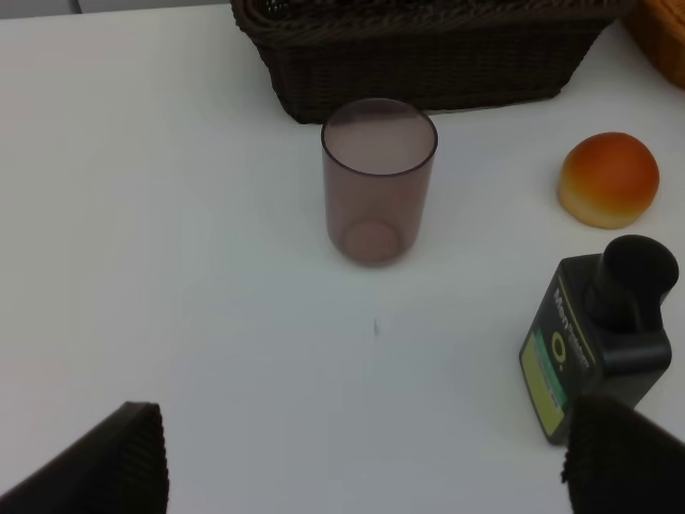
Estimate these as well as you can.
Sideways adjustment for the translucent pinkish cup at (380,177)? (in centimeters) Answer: Right: 1.5 centimeters.
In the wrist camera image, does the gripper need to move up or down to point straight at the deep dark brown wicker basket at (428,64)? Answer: Up.
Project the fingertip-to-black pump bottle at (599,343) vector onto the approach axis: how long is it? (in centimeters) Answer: 14.2 centimeters.
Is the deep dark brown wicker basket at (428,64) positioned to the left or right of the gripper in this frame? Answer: Right.
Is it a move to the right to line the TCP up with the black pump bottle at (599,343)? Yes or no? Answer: Yes.
